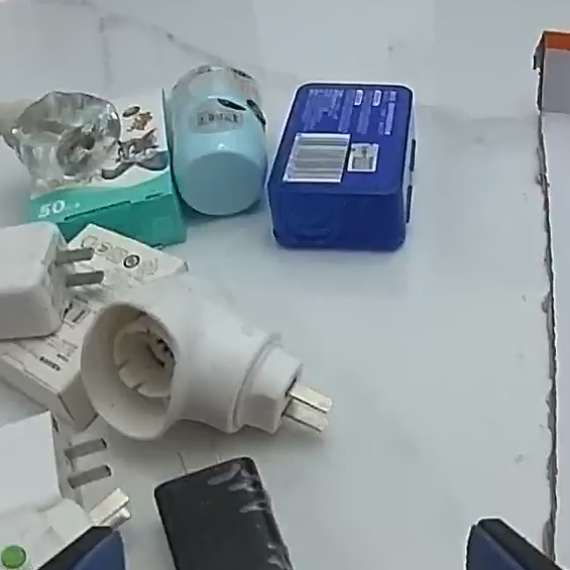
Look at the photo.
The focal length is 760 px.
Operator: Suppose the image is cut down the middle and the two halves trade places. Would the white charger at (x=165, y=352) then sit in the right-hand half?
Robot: yes
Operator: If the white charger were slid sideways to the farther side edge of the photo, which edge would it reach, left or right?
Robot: right
